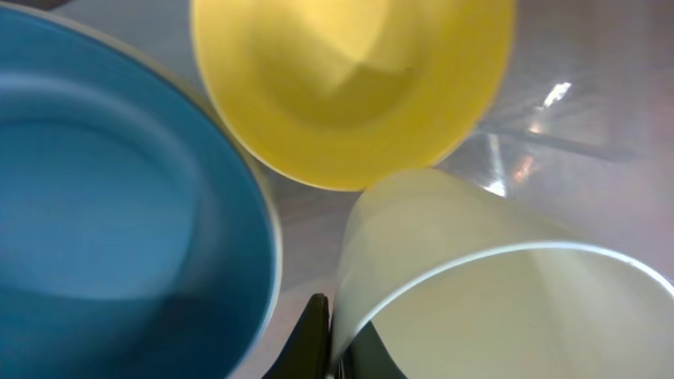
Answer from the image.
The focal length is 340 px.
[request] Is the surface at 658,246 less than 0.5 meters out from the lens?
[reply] yes
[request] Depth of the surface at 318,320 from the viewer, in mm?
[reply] 75 millimeters
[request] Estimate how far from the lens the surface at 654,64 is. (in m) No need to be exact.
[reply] 0.23 meters
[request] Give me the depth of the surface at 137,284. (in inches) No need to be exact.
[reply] 8 inches
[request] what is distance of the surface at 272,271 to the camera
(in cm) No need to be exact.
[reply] 17 centimeters
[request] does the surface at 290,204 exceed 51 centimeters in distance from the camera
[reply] no
